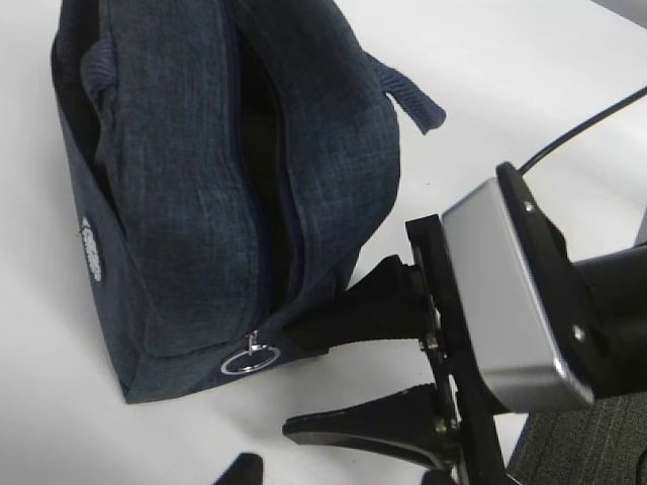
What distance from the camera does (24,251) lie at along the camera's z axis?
32.7 cm

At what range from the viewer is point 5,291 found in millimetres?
313

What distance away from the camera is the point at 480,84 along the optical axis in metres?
0.472

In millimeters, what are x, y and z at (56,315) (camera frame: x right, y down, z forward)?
(-165, 55, 310)

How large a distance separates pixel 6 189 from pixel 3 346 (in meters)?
0.112

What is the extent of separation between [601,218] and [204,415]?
345mm

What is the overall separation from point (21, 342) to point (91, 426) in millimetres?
68

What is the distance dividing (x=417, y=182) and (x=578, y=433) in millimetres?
915

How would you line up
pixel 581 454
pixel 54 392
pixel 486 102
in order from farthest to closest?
pixel 581 454
pixel 486 102
pixel 54 392

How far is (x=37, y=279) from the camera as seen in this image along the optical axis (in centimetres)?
32.0

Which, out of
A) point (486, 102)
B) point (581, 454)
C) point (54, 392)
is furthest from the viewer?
point (581, 454)

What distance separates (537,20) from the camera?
0.537 meters

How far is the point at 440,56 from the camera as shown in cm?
48.3

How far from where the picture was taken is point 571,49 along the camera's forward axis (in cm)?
52.1

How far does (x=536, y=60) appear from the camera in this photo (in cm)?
50.3

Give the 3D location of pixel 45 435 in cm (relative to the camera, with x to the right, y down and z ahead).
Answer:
(-15.4, 11.7, 27.9)

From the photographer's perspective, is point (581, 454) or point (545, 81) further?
point (581, 454)

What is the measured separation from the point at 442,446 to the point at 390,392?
0.453ft

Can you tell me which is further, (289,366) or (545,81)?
(545,81)

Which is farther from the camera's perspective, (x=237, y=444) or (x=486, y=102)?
(x=486, y=102)

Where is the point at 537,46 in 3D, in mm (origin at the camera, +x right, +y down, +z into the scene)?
(219, -184, 514)

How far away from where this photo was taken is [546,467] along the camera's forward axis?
3.264ft

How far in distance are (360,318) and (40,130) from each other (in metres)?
0.295
